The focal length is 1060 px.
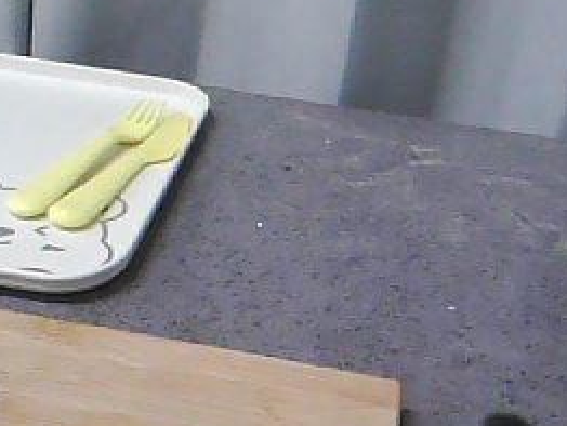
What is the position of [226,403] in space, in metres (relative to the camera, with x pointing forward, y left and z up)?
(0.406, 0.022, -0.073)

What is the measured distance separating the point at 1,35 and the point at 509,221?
15.25 inches

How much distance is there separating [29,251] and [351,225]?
17.5 cm

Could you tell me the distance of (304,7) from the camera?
2.443 feet

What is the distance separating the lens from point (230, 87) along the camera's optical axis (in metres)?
0.80

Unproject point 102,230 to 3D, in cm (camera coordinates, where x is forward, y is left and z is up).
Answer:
(54.0, 9.1, -0.9)

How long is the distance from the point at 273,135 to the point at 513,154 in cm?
15.9

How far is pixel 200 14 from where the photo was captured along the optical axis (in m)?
0.79

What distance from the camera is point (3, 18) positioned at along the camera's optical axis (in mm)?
756

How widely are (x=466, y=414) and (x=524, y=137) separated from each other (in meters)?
0.33

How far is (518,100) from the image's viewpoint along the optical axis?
753 mm

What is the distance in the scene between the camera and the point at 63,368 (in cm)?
41.6

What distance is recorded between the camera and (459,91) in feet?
2.52

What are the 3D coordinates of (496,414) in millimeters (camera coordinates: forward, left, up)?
(447, -90, -85)

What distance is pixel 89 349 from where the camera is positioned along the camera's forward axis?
0.43 meters

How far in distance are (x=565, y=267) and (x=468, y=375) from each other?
12.7 centimetres

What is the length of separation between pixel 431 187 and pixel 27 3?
0.32 m

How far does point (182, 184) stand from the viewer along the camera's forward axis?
23.96 inches
